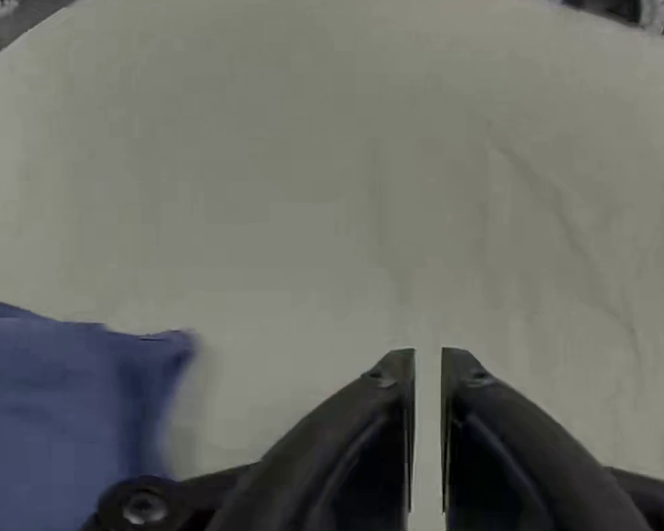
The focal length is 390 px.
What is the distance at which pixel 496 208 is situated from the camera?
0.961 ft

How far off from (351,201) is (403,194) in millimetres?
42

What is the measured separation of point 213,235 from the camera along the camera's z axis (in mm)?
271

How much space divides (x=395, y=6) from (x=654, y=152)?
47.0cm

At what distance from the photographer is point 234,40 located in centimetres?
43.3

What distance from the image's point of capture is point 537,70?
434mm

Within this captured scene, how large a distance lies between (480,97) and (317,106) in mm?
189

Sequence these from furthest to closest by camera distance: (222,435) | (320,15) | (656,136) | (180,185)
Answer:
(320,15) → (656,136) → (180,185) → (222,435)

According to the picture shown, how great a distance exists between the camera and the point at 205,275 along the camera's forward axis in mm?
255

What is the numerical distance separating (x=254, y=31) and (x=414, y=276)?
40.2 centimetres

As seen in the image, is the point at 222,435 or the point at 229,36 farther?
the point at 229,36

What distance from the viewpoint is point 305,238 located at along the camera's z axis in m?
0.274

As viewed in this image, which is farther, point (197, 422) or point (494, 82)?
point (494, 82)

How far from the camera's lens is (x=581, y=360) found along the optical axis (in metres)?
0.222

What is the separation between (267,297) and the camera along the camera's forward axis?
0.249 m

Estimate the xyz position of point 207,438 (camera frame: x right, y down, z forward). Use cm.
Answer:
(-7.2, 9.7, 20.1)

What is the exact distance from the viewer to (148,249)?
10.32 inches

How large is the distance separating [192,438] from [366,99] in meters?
0.335

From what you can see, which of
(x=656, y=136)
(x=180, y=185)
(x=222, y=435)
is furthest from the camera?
(x=656, y=136)

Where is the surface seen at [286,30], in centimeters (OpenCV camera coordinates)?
(-7.5, -30.6, 45.3)

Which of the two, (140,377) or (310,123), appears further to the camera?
(310,123)

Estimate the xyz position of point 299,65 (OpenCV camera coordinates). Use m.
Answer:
(-0.045, -0.224, 0.402)

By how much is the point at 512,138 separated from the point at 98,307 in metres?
0.389
